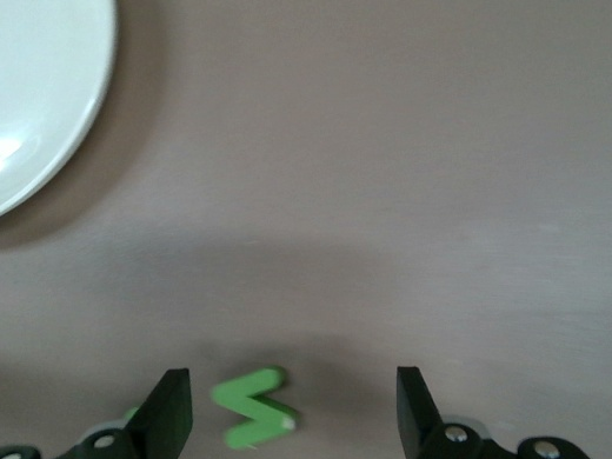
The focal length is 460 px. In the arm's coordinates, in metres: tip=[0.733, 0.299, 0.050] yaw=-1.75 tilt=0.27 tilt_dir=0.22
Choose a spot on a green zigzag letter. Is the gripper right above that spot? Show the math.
Green zigzag letter: at (254, 407)
Going straight down, the gripper lands at: (310, 360)
Offset right in the picture ≈ -0.026 m
Offset up in the picture ≈ -0.020 m
Picture right, in the arm's axes = (cos(yaw), sin(yaw)) = (cos(-1.75), sin(-1.75)) = (-0.178, -0.984)
Picture up, in the arm's axes = (-sin(yaw), cos(yaw)) = (0.984, -0.178)
Move = offset right × picture right + offset up × picture up = -0.026 × (-0.178, -0.984) + (-0.020) × (0.984, -0.178) = (-0.015, 0.029) m
New position = tip + move = (0.733, 0.299) + (-0.015, 0.029) = (0.718, 0.328) m
Length of the move = √((-0.015)² + 0.029²) = 0.033 m
Lined up (within 0.02 m)? 0.033 ≥ 0.02, so no
